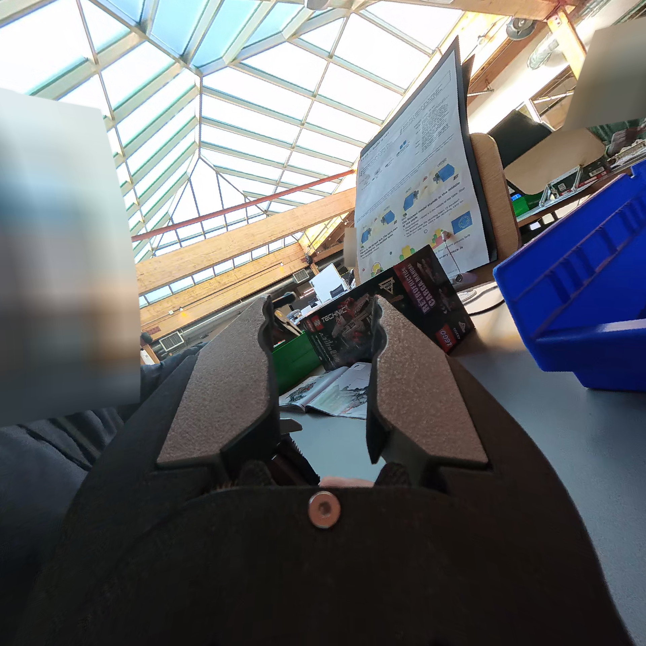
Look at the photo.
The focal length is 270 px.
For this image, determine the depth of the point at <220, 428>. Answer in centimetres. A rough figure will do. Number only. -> 7
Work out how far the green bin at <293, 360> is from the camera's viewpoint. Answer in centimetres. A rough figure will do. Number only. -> 72
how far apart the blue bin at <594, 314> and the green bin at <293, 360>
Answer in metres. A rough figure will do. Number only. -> 0.59
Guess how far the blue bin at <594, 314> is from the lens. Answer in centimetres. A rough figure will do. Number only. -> 21
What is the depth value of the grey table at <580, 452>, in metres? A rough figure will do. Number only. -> 0.15
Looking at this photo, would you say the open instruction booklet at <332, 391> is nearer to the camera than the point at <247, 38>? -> yes
